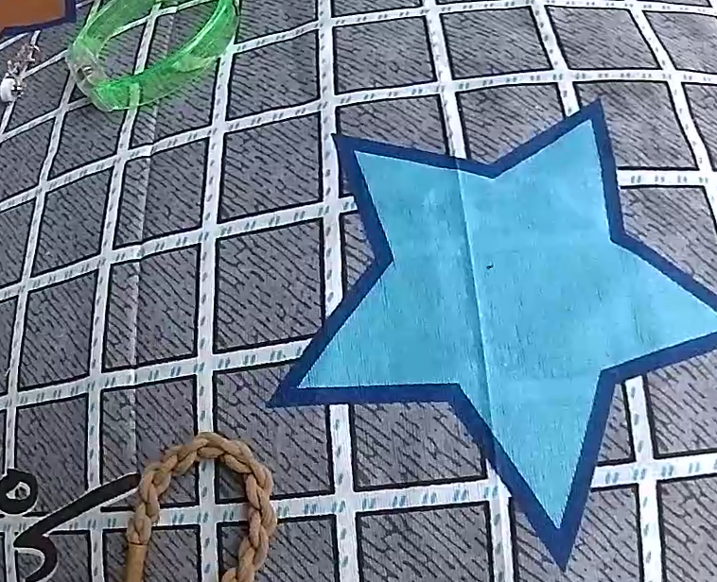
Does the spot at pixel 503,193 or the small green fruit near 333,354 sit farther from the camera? This photo doesn't show any small green fruit.
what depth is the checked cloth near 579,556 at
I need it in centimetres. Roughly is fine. 13 cm
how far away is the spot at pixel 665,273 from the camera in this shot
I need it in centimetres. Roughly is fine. 15 cm
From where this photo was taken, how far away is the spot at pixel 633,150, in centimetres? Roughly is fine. 17 cm
